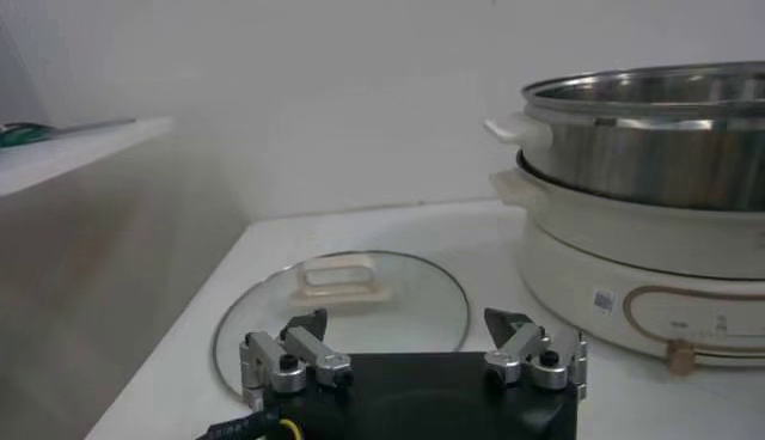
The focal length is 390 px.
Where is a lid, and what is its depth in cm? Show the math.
Position in the image: (391, 298)
Endpoints: (214, 338), (461, 288)
Apparent size = sqrt((461 - 214)^2 + (338 - 288)^2) = 252 px
Actual size ≈ 28.8 cm
Depth = focal length * actual size / apparent size = 390 * 28.8 / 252 = 44.6 cm
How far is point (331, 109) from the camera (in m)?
0.66
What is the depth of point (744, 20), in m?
0.62
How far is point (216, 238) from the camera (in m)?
0.75
